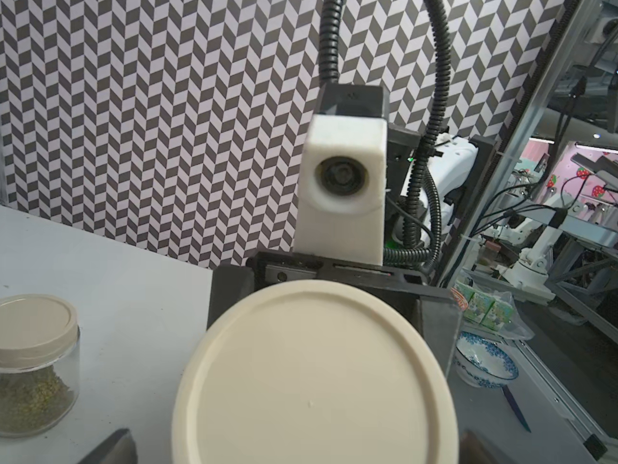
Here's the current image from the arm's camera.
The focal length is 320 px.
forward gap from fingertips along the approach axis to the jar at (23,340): 15.3 cm
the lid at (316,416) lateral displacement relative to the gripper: Right by 1.1 cm
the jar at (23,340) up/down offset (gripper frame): Down by 10.2 cm
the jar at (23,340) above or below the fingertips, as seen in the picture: Above
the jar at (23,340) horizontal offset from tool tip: Left by 21.6 cm
